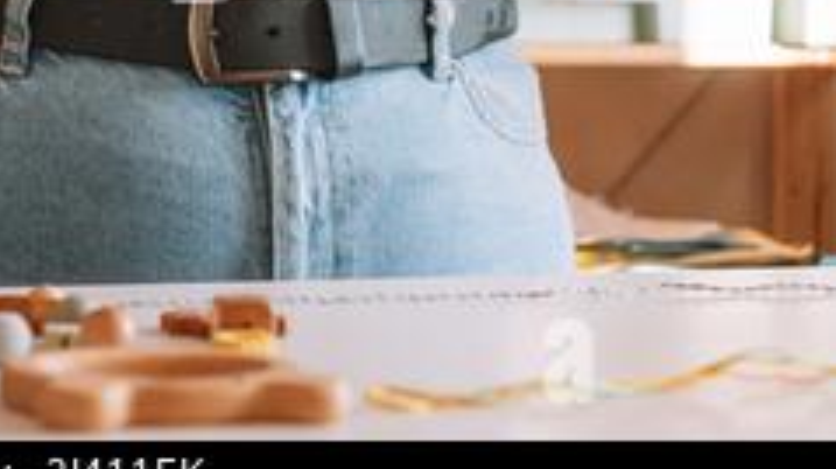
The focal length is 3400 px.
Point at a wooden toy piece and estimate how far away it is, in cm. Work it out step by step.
Location: (166, 390)
Edge pixels: (1, 386), (348, 393)
Size in the image = √((348 − 1)² + (393 − 386)²) = 347 px
True size ≈ 11.2 cm
Distance = focal length × true size / size in the image = 3400 × 11.2 / 347 = 109.7 cm
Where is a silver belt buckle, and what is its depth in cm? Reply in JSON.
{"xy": [208, 40], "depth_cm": 148.8}
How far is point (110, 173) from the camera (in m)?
1.491
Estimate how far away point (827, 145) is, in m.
3.137
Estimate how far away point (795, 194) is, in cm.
317.2
